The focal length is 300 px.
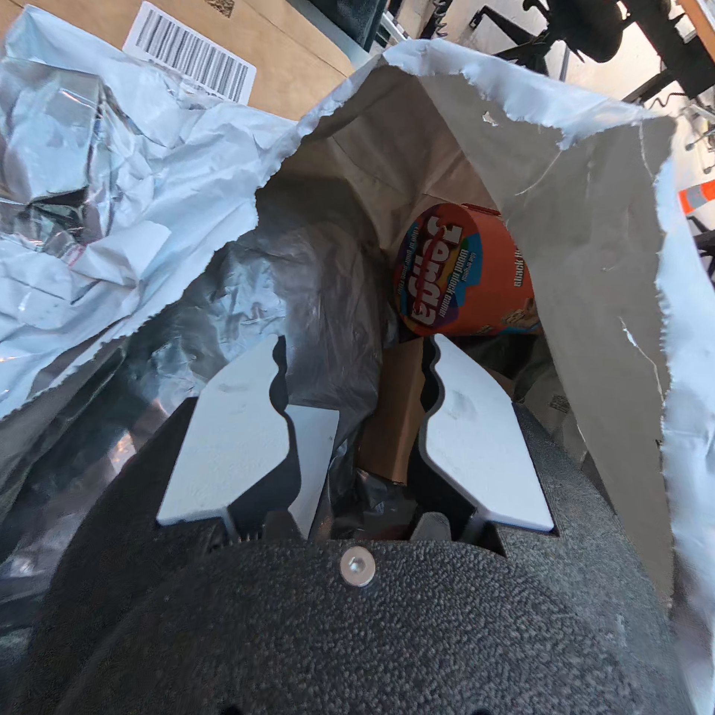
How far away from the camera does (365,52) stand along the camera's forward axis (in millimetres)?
323

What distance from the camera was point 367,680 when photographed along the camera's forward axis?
1.53 inches

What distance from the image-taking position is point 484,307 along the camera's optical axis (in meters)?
0.27

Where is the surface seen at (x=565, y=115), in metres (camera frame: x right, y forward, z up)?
(0.056, 0.081, 0.065)

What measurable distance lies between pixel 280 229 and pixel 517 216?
0.16 metres

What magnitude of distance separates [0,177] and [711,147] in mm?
5434

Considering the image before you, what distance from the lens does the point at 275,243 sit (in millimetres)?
228

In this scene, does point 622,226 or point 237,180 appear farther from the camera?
point 237,180

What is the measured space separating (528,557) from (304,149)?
264mm

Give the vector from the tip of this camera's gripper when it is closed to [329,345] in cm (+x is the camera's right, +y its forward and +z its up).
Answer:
(-2.3, 10.2, 0.1)

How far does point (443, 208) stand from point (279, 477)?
0.953 ft

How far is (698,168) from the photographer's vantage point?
3020 millimetres

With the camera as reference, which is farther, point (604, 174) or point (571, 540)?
point (604, 174)

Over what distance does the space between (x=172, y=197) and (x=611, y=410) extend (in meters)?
0.19

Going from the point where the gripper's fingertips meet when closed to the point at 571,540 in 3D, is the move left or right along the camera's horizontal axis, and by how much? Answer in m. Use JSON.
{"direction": "right", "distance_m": 0.041}

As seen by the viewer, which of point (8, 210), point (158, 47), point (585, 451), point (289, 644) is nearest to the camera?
point (289, 644)

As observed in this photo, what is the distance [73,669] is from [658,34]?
6.628 feet

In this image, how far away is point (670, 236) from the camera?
72 millimetres

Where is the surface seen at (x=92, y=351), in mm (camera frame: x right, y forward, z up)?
(-84, 95, 2)

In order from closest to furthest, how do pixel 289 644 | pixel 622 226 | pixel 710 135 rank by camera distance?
pixel 289 644
pixel 622 226
pixel 710 135

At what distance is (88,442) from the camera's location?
0.16 meters

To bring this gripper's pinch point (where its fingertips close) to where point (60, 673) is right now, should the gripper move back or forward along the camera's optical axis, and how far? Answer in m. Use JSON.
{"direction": "back", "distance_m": 0.102}

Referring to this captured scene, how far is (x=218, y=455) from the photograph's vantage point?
72 mm

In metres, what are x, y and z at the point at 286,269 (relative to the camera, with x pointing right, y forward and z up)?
(-0.054, 0.230, 0.067)

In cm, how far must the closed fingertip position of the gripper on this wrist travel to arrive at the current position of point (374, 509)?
23.8

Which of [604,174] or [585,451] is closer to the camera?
[604,174]

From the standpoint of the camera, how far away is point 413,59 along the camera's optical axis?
10.5 centimetres
